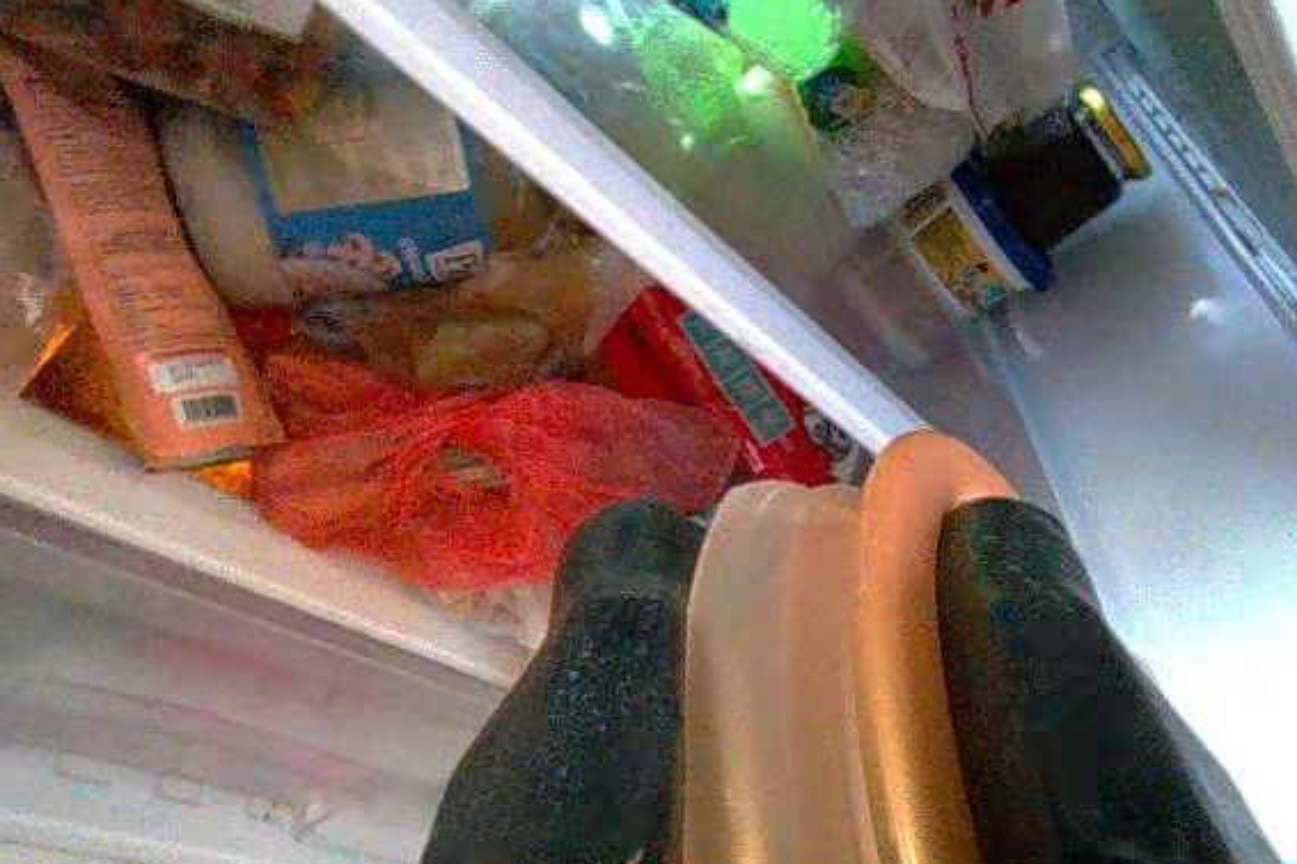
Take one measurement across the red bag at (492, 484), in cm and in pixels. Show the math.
Actual size ~ 7.8 cm
Opposite edges: (482, 588), (502, 394)
Size in pixels = sqrt((502 - 482)**2 + (588 - 394)**2) = 195 px
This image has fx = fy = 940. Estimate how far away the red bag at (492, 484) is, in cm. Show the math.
Depth = focal length * actual size / size in pixels = 940 * 7.8 / 195 = 37.6 cm
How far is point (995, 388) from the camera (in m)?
0.540
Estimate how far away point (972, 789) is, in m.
0.068
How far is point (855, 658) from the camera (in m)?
0.075
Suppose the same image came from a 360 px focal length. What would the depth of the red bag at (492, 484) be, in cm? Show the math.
Depth = focal length * actual size / size in pixels = 360 * 7.8 / 195 = 14.4 cm
